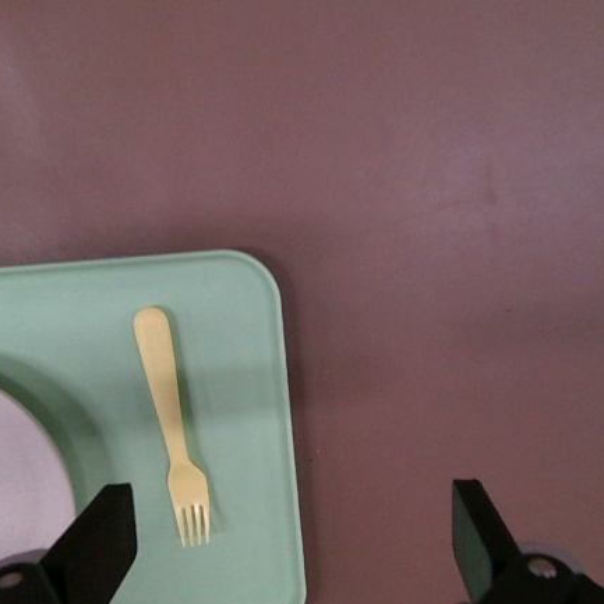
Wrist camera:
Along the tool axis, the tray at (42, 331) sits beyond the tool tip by 18.3 cm.
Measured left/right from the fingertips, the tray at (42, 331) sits 17.1 cm left.
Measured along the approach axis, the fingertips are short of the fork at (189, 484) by 18.1 cm.
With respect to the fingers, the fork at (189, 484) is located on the left.
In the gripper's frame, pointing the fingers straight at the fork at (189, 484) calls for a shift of 8.0 cm left and 8.8 cm down.
